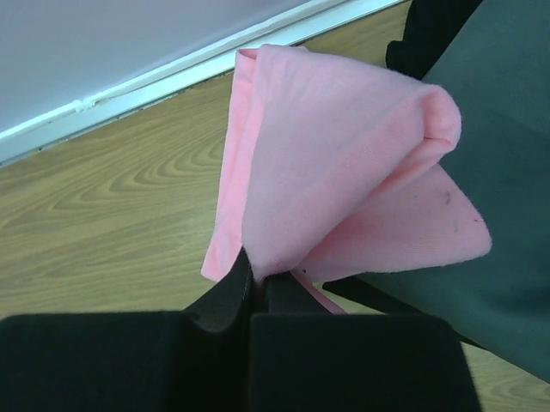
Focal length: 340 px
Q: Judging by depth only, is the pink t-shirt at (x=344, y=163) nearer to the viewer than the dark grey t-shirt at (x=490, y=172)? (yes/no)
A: yes
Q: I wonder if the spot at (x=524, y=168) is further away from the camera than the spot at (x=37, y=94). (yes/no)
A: no
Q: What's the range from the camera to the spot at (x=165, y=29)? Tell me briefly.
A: Close to 256 millimetres.
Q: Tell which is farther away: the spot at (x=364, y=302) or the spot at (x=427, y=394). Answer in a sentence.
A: The spot at (x=364, y=302) is further.
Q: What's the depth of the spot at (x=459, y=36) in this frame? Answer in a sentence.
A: It's about 185 millimetres away.
